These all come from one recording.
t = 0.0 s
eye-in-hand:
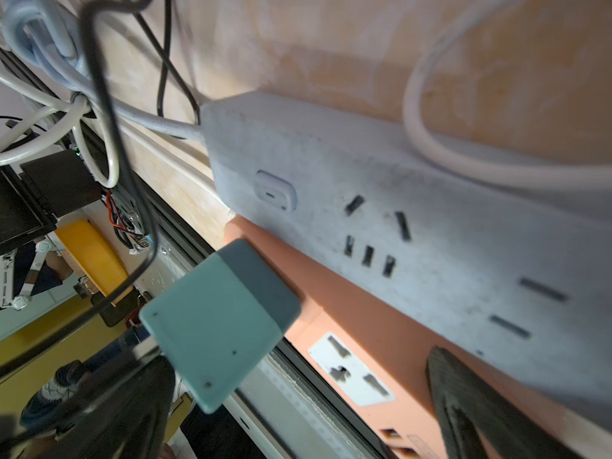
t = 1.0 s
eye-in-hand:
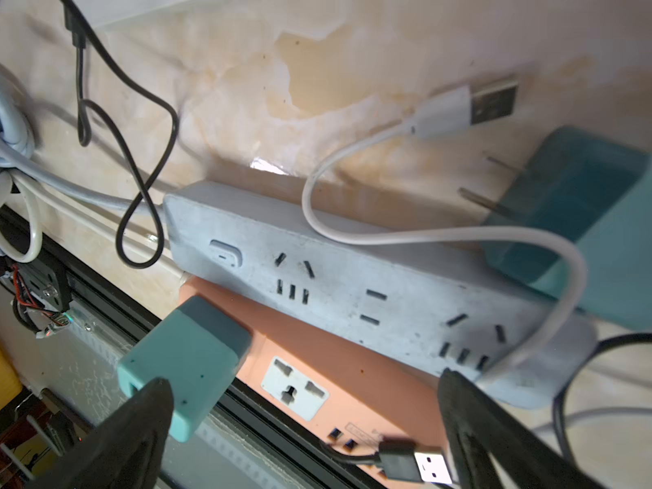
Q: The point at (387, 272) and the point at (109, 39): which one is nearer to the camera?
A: Between the point at (387, 272) and the point at (109, 39), the one closer to the camera is the point at (387, 272).
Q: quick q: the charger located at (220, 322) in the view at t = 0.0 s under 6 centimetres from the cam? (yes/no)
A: No
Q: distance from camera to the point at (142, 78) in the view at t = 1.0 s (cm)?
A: The point at (142, 78) in the view at t = 1.0 s sits 13.6 centimetres from the camera.
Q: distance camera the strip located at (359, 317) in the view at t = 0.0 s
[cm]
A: In camera coordinates, the strip located at (359, 317) in the view at t = 0.0 s has a depth of 9.4 centimetres.
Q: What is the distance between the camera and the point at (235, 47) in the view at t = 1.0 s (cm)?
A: The point at (235, 47) in the view at t = 1.0 s is at a depth of 11.4 centimetres.
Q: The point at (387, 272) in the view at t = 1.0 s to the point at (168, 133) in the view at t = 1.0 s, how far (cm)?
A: The distance separating the point at (387, 272) in the view at t = 1.0 s and the point at (168, 133) in the view at t = 1.0 s is roughly 13.6 centimetres.
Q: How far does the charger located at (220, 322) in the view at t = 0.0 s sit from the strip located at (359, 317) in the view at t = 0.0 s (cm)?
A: Taking depth into account, the strip located at (359, 317) in the view at t = 0.0 s and the charger located at (220, 322) in the view at t = 0.0 s are 5.0 centimetres apart.
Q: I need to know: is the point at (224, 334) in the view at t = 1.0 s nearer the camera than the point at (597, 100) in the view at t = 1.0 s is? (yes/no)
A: No
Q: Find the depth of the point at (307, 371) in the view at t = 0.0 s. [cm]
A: The point at (307, 371) in the view at t = 0.0 s lies at roughly 22.3 centimetres from the camera.
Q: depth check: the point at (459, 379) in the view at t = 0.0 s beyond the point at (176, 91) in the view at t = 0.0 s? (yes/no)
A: No
